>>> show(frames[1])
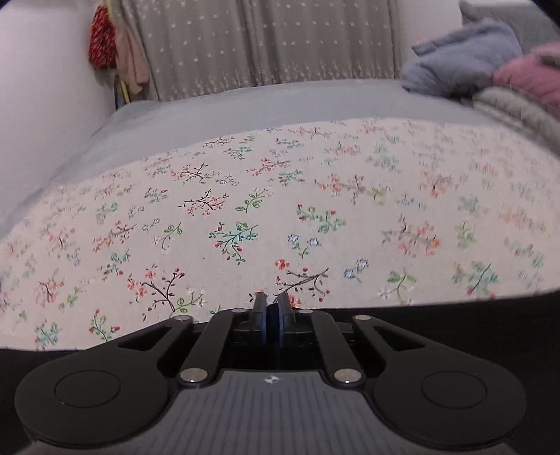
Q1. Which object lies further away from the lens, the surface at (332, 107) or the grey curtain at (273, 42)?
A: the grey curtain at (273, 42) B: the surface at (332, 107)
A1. A

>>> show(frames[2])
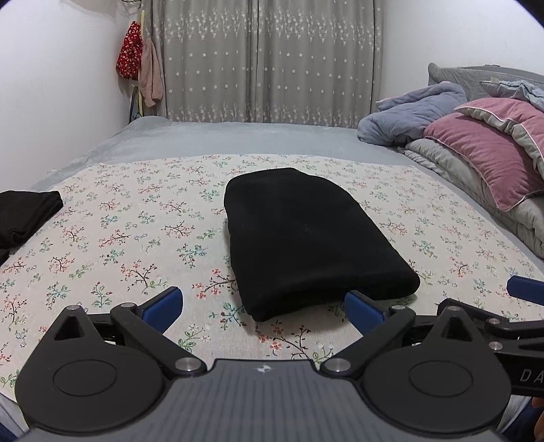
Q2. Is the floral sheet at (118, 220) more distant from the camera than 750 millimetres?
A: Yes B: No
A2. B

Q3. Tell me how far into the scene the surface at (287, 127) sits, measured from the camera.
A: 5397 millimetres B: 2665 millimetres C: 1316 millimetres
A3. C

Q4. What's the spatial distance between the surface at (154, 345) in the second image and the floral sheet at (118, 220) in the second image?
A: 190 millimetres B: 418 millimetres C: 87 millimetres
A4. B

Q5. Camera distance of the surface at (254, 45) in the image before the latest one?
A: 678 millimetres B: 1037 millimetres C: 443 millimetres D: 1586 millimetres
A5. D

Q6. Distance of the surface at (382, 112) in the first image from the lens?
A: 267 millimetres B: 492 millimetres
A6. B

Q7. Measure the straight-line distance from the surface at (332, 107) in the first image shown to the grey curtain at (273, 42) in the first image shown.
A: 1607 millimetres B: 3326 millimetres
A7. A

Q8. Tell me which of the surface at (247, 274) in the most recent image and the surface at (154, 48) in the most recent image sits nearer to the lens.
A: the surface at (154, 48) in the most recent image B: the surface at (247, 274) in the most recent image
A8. B

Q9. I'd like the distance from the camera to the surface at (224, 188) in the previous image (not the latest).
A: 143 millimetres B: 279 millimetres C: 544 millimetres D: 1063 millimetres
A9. B

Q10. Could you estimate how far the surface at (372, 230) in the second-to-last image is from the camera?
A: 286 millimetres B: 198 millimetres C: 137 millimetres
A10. B

